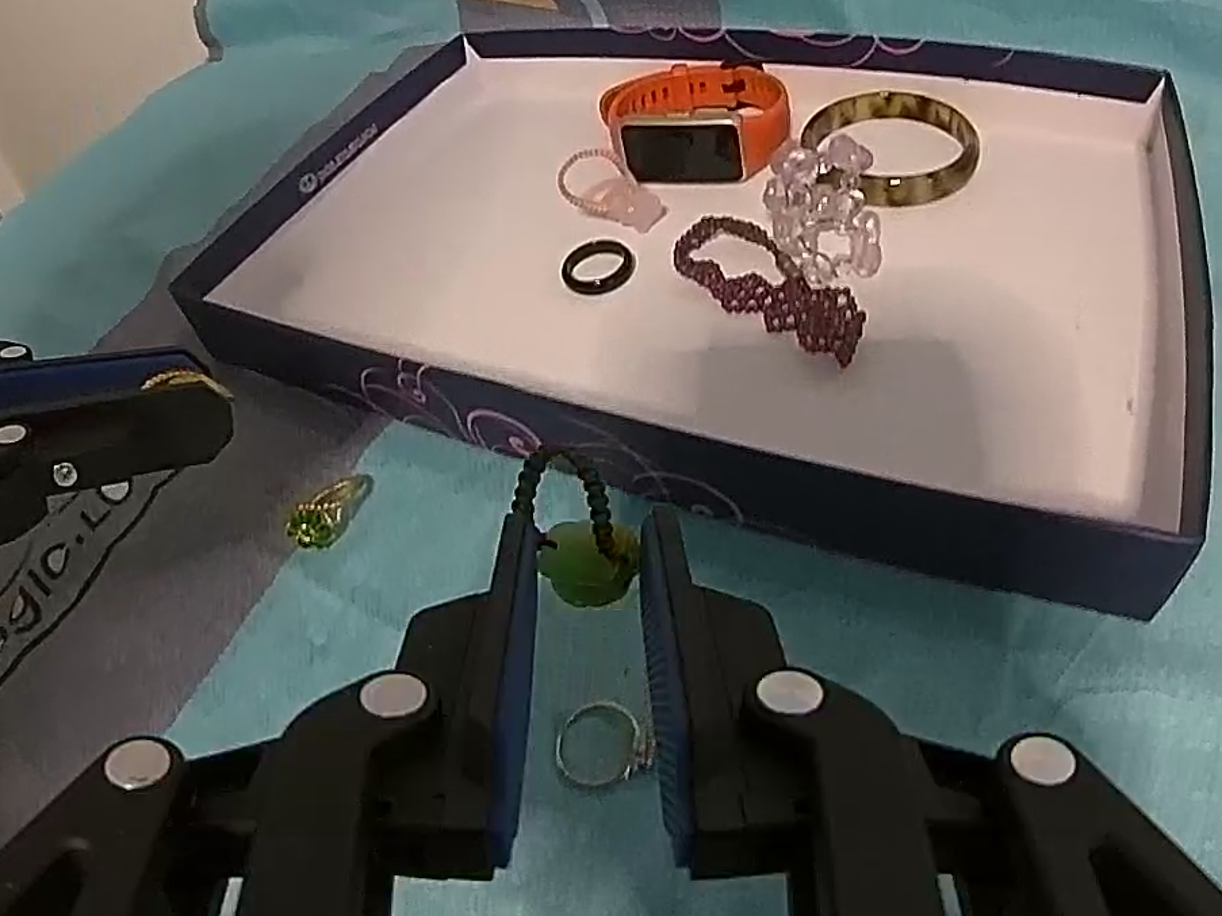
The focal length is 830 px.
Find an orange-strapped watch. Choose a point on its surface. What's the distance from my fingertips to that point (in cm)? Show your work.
Where the fingertips would meet: at (589, 562), depth ≈ 12.9 cm
Orange-strapped watch: at (686, 121), depth ≈ 26.5 cm
Forward = object depth - fingertip depth = 26.5 - 12.9 = 13.6 cm
Right of the fingertips ≈ 3.3 cm
Down from the fingertips ≈ -10.7 cm
Straight-line distance = √(forward² + right² + down²) = √(13.6² + 3.3² + (-10.7)²) = 17.6 cm
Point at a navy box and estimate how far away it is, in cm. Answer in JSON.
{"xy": [987, 402], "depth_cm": 18.6}
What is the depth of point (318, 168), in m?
0.308
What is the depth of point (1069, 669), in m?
0.134
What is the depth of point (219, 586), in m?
0.202
